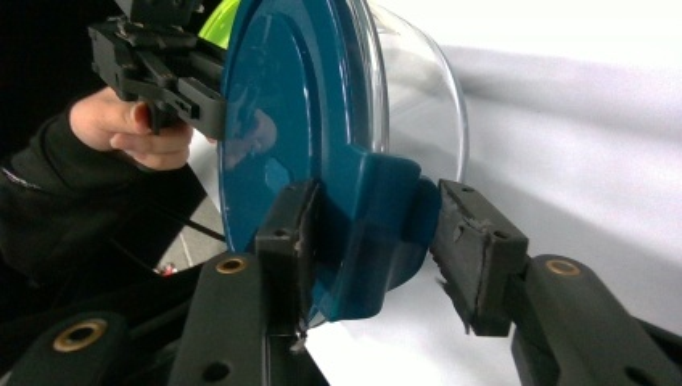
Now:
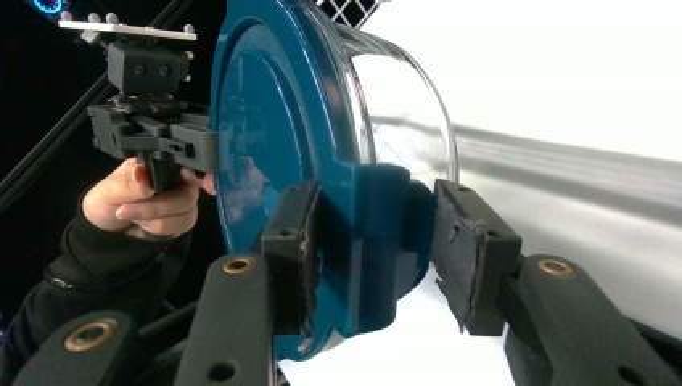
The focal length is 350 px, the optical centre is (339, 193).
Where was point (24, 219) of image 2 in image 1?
out of view
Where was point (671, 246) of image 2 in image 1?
out of view
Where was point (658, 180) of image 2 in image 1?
out of view
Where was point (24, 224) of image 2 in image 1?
out of view
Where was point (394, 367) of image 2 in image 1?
hidden
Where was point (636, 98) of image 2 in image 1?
out of view
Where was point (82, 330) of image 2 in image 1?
on the gripper
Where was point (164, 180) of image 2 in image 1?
moved
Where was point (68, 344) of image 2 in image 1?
on the gripper
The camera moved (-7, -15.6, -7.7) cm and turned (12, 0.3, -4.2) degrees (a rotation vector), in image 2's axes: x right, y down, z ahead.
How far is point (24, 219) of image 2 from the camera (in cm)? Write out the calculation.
Match in image 1: out of view, so can't triangulate
Depth: about 94.2 cm
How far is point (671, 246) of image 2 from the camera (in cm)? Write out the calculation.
Match in image 1: out of view, so can't triangulate
Depth: about 25.3 cm
